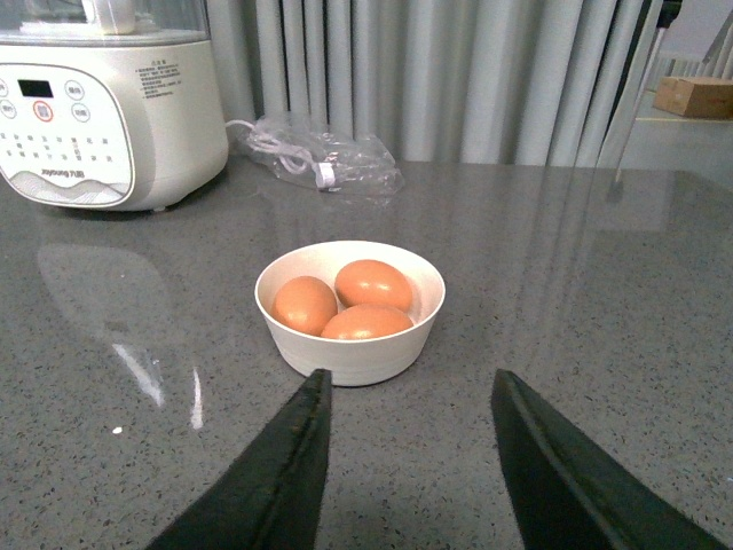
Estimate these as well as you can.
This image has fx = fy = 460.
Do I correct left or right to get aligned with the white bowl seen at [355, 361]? Left.
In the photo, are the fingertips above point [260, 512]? Yes.
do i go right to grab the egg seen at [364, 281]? No.
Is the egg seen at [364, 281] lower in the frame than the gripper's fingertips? No.
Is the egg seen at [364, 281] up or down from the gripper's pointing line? Go down.
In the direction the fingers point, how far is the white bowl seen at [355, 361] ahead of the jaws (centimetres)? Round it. Approx. 12 centimetres.
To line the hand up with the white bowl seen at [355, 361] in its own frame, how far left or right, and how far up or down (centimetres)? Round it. Left by 1 centimetre and down by 9 centimetres.
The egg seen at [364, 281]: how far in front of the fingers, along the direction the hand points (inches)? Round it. Approx. 7 inches.
